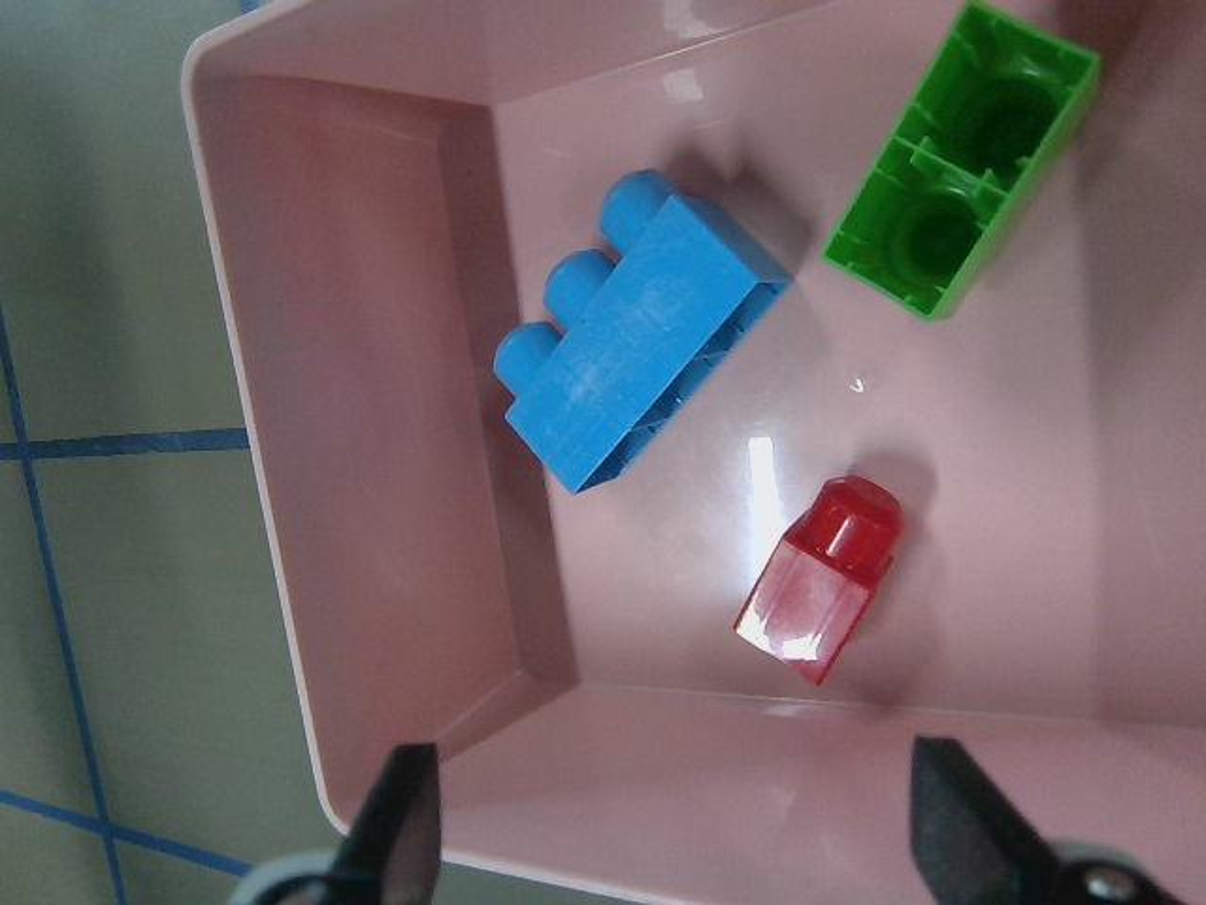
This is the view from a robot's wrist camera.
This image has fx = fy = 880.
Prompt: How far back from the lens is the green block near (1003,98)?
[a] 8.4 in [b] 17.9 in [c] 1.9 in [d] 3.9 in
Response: a

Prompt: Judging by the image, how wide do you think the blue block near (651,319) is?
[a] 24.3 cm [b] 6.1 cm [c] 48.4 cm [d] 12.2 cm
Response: b

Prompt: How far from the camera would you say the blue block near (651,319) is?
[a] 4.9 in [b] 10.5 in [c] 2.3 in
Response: b

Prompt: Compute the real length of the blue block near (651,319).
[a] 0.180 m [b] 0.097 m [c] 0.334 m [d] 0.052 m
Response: b

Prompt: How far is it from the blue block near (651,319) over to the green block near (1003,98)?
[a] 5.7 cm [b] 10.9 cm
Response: b

